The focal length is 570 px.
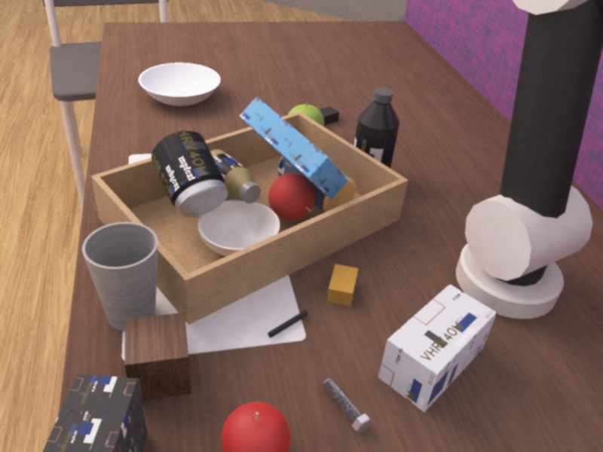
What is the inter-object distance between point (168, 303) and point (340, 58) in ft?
2.96

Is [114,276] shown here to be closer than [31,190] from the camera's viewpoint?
Yes

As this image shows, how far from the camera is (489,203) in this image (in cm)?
70.9

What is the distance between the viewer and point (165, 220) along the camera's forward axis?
33.64 inches

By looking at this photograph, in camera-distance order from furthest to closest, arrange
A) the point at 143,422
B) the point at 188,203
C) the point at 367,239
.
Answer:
1. the point at 367,239
2. the point at 188,203
3. the point at 143,422

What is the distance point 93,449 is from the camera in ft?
1.54

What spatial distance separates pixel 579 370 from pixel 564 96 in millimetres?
328

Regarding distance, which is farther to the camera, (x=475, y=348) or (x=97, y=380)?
(x=475, y=348)

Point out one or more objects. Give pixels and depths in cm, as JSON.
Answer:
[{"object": "bowl", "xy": [179, 83], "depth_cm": 121.8}, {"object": "bottle", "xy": [378, 127], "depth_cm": 90.0}, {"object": "box", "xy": [295, 148], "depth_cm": 79.4}]

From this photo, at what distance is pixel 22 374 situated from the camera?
1479 millimetres

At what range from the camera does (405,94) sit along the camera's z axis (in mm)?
1277

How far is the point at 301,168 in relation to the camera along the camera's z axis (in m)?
0.78

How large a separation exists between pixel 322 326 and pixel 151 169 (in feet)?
1.17

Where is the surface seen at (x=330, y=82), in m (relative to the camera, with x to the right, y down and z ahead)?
(0.066, -0.327, 1.299)

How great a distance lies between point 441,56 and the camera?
1.47 metres

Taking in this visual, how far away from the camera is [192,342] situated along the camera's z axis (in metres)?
0.68

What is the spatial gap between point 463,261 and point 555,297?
4.89 inches

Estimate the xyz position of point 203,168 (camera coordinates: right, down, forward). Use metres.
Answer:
(-0.130, -0.077, 0.760)
